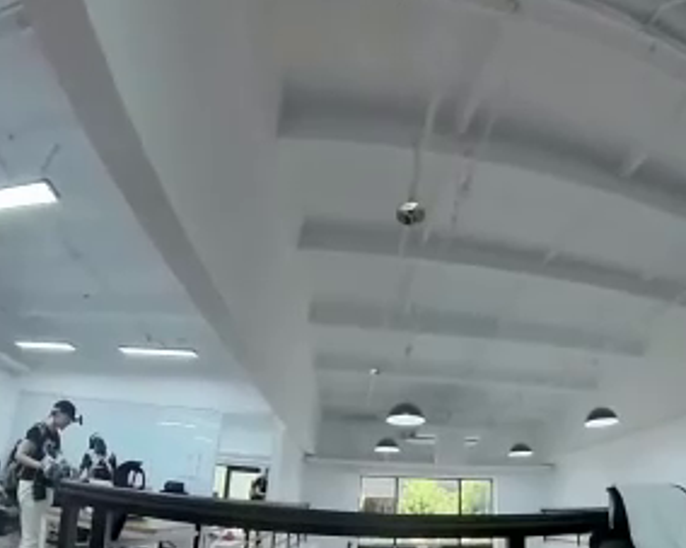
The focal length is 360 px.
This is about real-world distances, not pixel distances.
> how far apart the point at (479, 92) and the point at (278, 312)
Close to 2.59 m.
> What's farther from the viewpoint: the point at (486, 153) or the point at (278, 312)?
It would be the point at (278, 312).
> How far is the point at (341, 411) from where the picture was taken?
It's 5.97 m away.
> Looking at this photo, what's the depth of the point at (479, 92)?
Around 2.49 m.
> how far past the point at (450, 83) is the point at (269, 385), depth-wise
Depth difference is 1.03 m.
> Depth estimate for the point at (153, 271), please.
Looks like 4.38 m.
